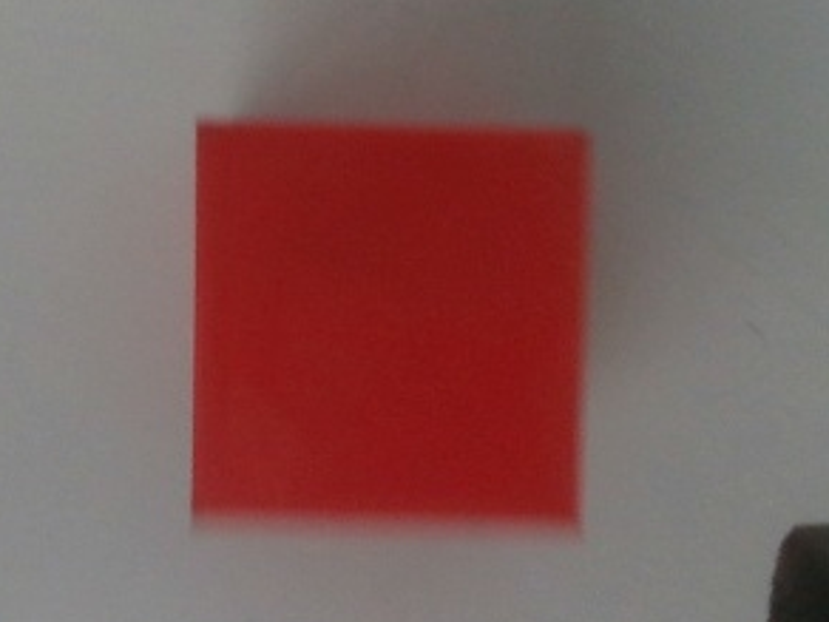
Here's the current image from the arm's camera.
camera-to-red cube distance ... 6 inches
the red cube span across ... 2 inches
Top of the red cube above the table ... 2 inches
